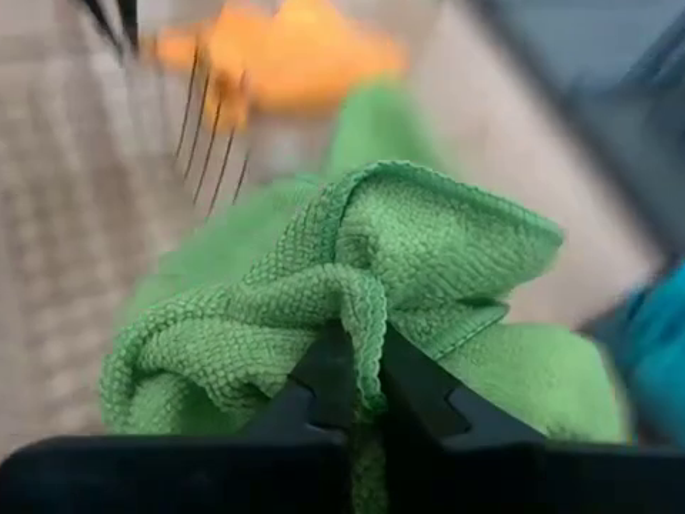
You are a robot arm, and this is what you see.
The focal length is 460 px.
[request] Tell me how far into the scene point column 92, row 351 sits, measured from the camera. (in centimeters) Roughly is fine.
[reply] 35 centimeters.
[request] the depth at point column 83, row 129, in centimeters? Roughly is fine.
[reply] 43 centimeters.
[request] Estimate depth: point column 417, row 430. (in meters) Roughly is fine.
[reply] 0.07 meters.
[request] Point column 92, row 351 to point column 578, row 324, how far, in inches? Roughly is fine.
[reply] 17 inches.
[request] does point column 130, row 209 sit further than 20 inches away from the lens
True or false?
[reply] False.
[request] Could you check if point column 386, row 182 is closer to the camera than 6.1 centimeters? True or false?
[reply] False.
